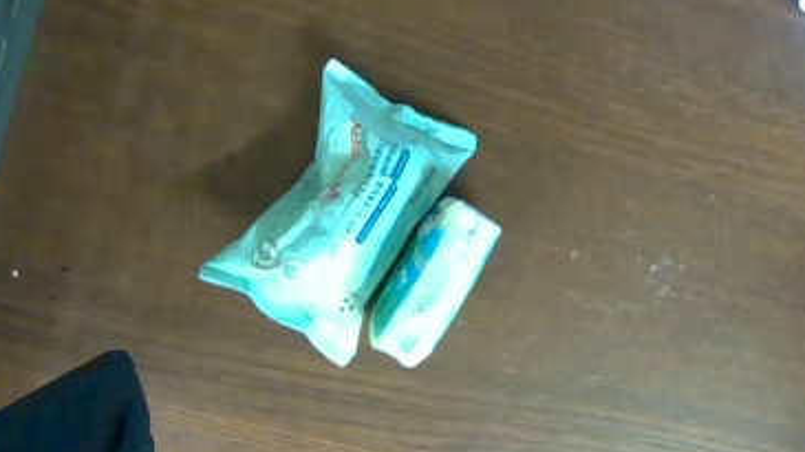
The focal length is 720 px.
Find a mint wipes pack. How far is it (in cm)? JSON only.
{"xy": [309, 261], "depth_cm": 31.8}
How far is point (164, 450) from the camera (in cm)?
34.8
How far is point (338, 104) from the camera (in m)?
0.338
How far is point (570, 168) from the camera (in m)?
0.384
